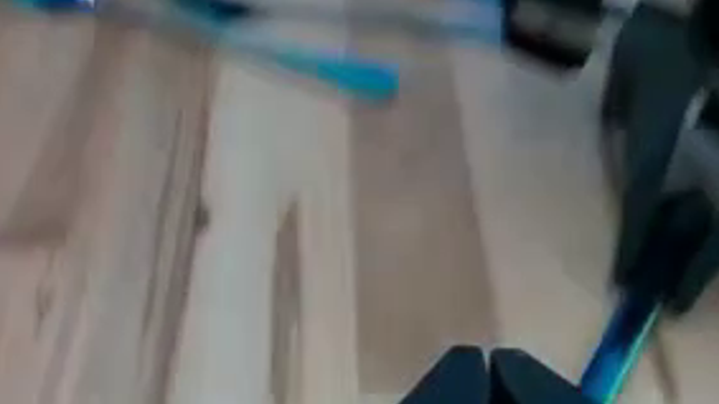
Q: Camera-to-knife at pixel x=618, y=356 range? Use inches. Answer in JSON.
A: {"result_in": 9.5}
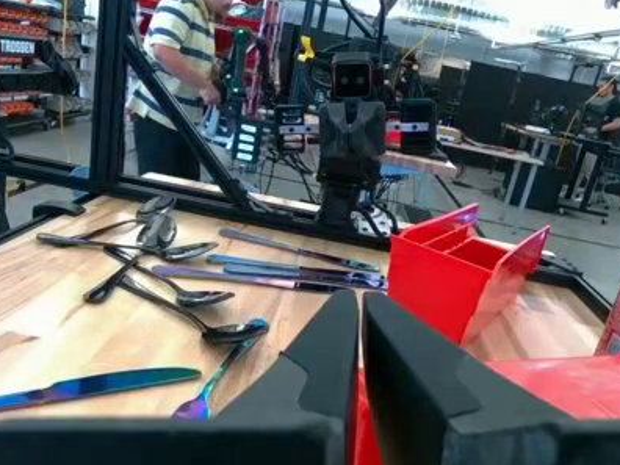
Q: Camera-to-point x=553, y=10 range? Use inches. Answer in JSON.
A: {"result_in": 173.4}
